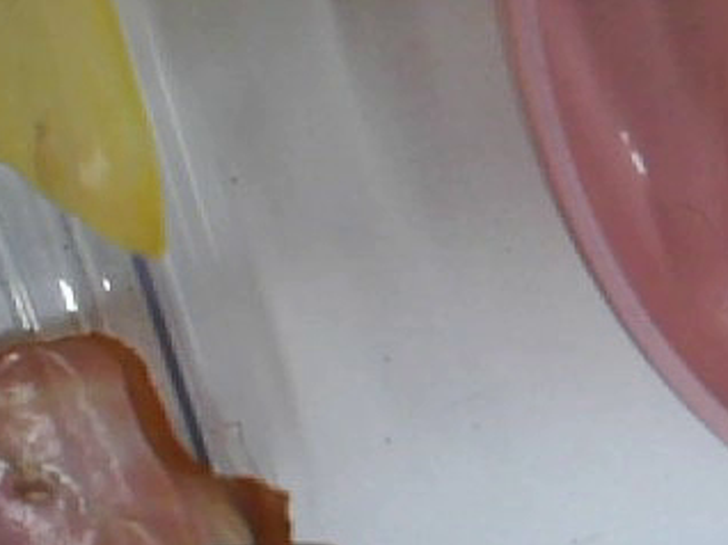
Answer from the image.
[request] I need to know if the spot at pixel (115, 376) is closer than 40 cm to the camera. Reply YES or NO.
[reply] YES
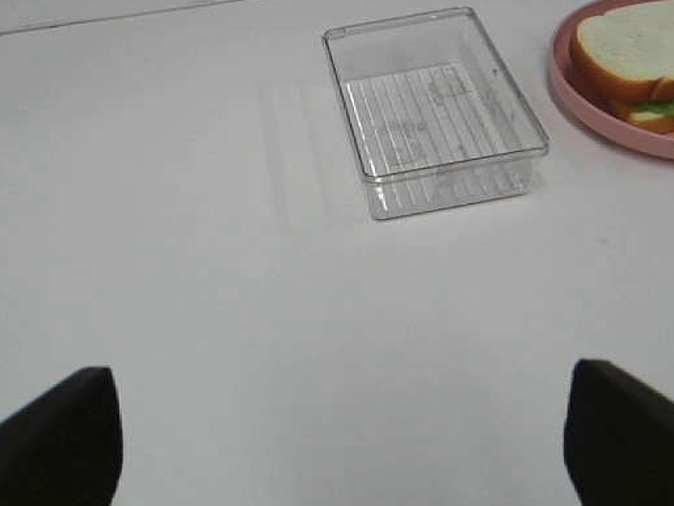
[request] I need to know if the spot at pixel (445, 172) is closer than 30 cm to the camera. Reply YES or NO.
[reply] NO
